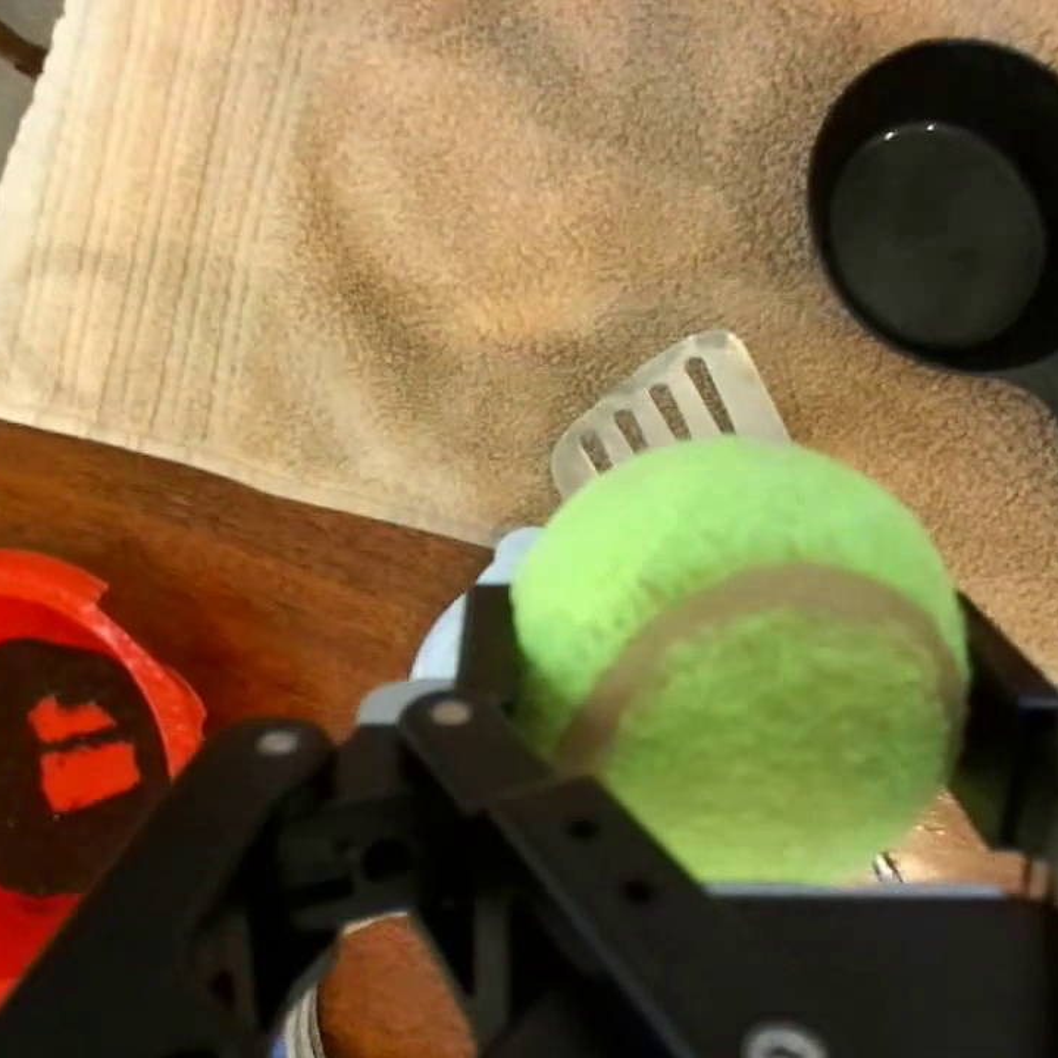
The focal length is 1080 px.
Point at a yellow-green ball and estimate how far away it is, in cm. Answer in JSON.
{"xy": [732, 582], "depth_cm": 13.1}
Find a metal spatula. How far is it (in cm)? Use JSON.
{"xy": [694, 394], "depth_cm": 31.7}
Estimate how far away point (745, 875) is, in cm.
14.1
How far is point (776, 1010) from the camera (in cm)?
7.2
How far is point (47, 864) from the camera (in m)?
0.385
